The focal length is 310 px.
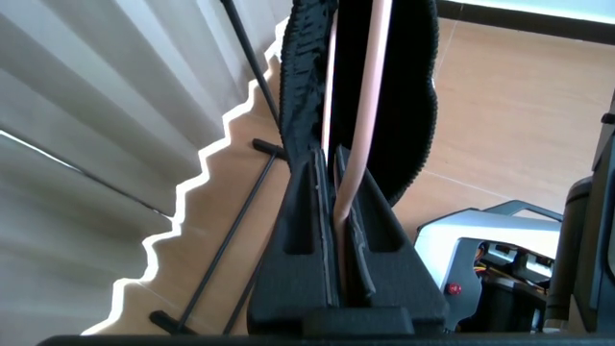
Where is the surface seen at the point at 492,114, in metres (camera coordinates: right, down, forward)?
(0.727, -0.230, 1.200)

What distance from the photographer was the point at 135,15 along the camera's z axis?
32.24 inches

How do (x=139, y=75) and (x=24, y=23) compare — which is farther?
(x=139, y=75)

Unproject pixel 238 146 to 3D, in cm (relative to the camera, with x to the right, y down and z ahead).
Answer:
(-28.5, -11.7, 133.5)

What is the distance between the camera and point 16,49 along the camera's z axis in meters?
0.64

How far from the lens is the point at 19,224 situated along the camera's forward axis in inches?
29.95

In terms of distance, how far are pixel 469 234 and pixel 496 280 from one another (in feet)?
0.46

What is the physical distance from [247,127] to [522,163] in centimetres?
107.6

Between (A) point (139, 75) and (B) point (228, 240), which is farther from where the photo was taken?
(B) point (228, 240)

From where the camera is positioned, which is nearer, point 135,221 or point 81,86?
point 81,86

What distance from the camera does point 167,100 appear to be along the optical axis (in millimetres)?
1030

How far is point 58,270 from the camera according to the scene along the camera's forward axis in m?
0.89

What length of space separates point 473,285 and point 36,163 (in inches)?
44.25

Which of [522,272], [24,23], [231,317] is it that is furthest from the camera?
[231,317]

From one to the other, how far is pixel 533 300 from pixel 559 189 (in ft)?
1.58

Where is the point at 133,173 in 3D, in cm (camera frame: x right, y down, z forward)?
(-56.4, -0.1, 101.4)

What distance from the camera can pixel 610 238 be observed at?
24.6 cm

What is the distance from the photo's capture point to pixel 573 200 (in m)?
0.34

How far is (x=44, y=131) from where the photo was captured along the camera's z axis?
0.74m

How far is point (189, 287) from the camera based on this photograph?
1127 mm

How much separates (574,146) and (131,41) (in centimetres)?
147.5

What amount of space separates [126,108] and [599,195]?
1033 mm

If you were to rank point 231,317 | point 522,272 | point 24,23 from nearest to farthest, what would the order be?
1. point 24,23
2. point 522,272
3. point 231,317
